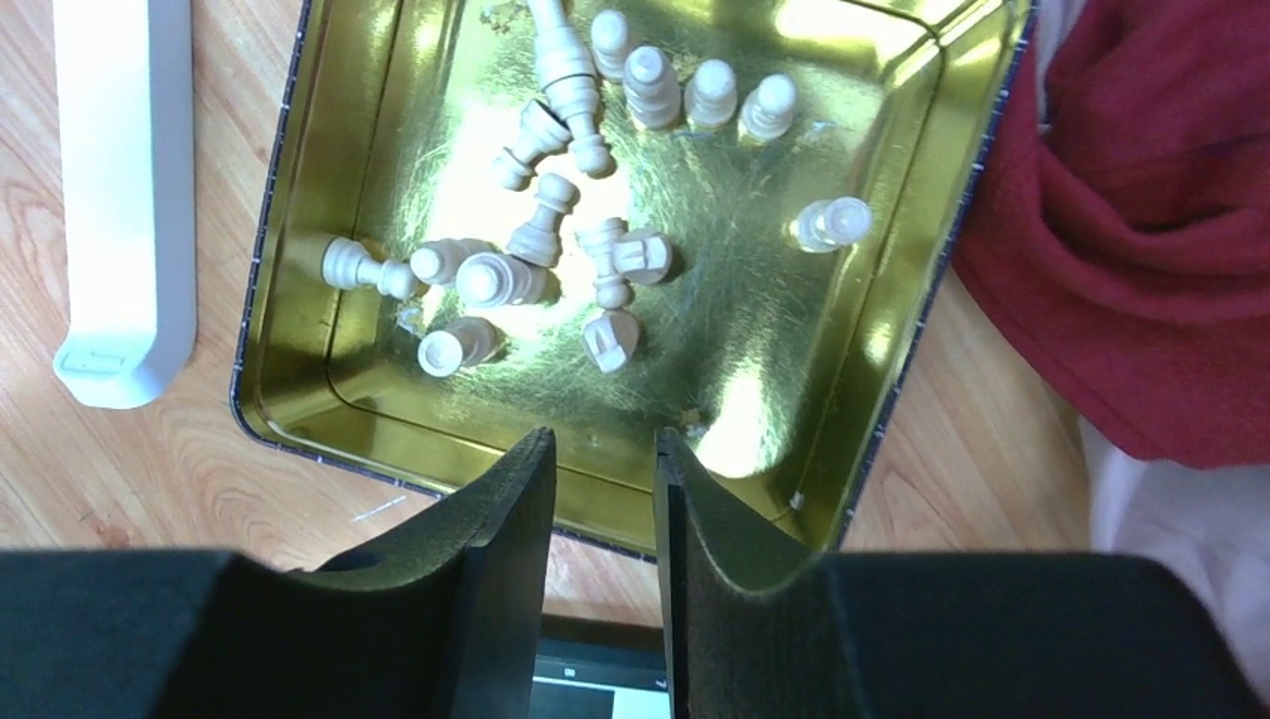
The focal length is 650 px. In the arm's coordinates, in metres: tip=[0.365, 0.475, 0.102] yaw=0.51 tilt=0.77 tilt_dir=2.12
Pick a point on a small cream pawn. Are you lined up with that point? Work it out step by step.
Small cream pawn: at (351, 270)
Where the gripper would land if it went straight down: (621, 392)
Offset right in the picture ~ -0.084 m
Offset up in the picture ~ 0.042 m
Picture right, in the arm's axes = (cos(yaw), sin(yaw)) = (cos(0.51), sin(0.51)) = (0.873, 0.488)
Picture up, in the arm's axes = (-sin(yaw), cos(yaw)) = (-0.488, 0.873)
Move = offset right * picture right + offset up * picture up = -0.084 * (0.873, 0.488) + 0.042 * (-0.488, 0.873) = (-0.094, -0.004) m
New position = tip + move = (0.365, 0.475) + (-0.094, -0.004) = (0.271, 0.471) m
Distance to move = sqrt((-0.094)**2 + (-0.004)**2) = 0.094 m
Lined up (within 0.02 m)? 0.094 >= 0.02, so no
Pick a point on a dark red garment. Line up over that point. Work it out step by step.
Dark red garment: at (1113, 255)
Where the gripper would land if it went straight down: (621, 392)
Offset right in the picture ~ 0.115 m
Offset up in the picture ~ 0.041 m
Picture right, in the arm's axes = (cos(yaw), sin(yaw)) = (cos(0.51), sin(0.51)) = (0.873, 0.488)
Picture up, in the arm's axes = (-sin(yaw), cos(yaw)) = (-0.488, 0.873)
Move = offset right * picture right + offset up * picture up = 0.115 * (0.873, 0.488) + 0.041 * (-0.488, 0.873) = (0.080, 0.092) m
New position = tip + move = (0.365, 0.475) + (0.080, 0.092) = (0.445, 0.567) m
Distance to move = sqrt(0.080**2 + 0.092**2) = 0.122 m
Already lined up (within 0.02 m)? 0.122 >= 0.02, so no
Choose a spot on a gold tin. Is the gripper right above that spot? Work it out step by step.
Gold tin: at (782, 328)
Where the gripper would land if it went straight down: (621, 392)
Offset right in the picture ~ 0.053 m
Offset up in the picture ~ 0.022 m
Picture right, in the arm's axes = (cos(yaw), sin(yaw)) = (cos(0.51), sin(0.51)) = (0.873, 0.488)
Picture up, in the arm's axes = (-sin(yaw), cos(yaw)) = (-0.488, 0.873)
Move = offset right * picture right + offset up * picture up = 0.053 * (0.873, 0.488) + 0.022 * (-0.488, 0.873) = (0.036, 0.045) m
New position = tip + move = (0.365, 0.475) + (0.036, 0.045) = (0.401, 0.520) m
Distance to move = sqrt(0.036**2 + 0.045**2) = 0.058 m
Lined up (within 0.02 m)? 0.058 >= 0.02, so no
